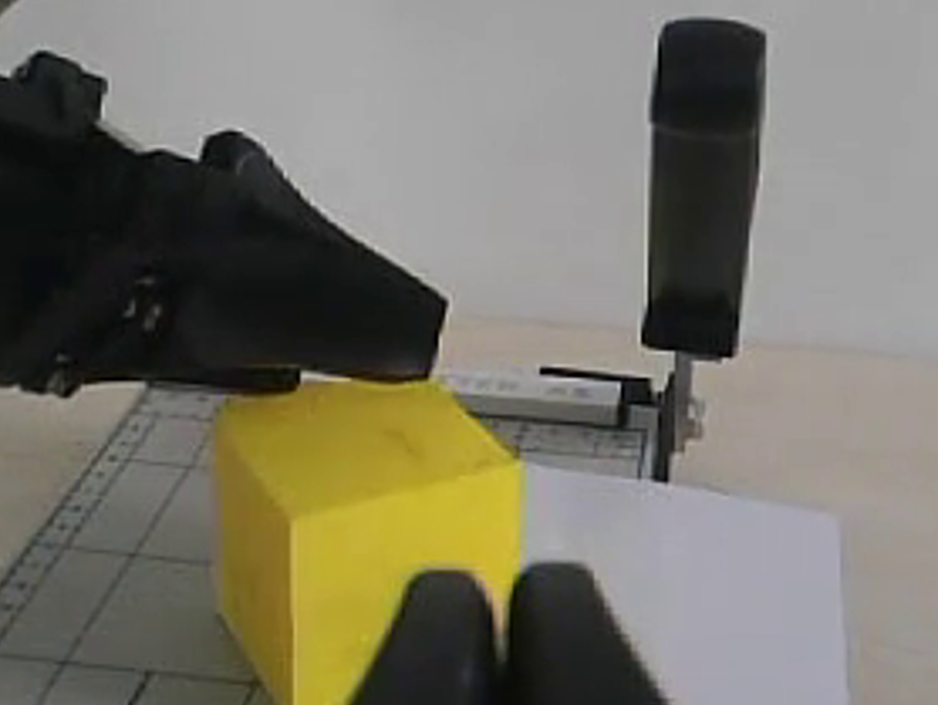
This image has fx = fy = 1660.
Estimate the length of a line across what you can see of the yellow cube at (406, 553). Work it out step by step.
True size ≈ 8.1 cm
Opposite edges: (216, 559), (520, 550)
Size in the image = sqrt((520 - 216)^2 + (559 - 550)^2) = 304 px
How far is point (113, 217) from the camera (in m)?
0.36
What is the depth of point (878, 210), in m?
0.68
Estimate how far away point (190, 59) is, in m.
0.70
